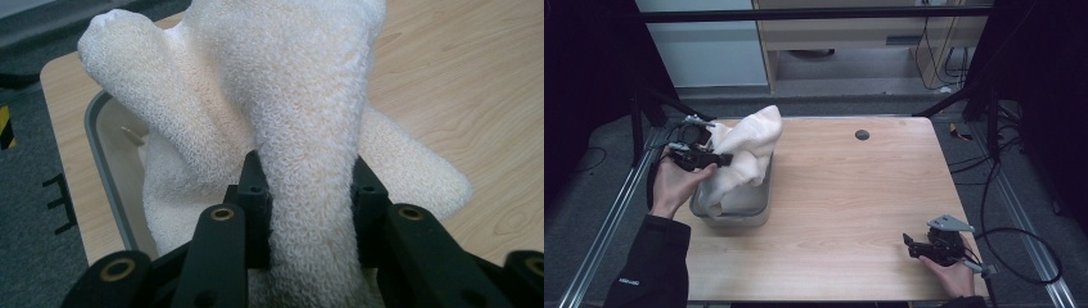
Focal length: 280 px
The photo places the spot at (514, 148) at a depth of 34.2 cm.
Relative to the camera, the spot at (131, 143) sits at a depth of 32.3 cm.
Of the two, the spot at (78, 98) and the spot at (260, 209), the one nearest the camera is the spot at (260, 209).
The distance between the lens and the spot at (472, 47) is 39.7 cm.
Of the spot at (463, 148) and the spot at (339, 180), the one in front from the camera's view is the spot at (339, 180).
From the spot at (514, 148) to the spot at (260, 209) it is 40.5 cm.
The direct distance between the spot at (472, 47) and the spot at (78, 98) works out to 55.2 cm.
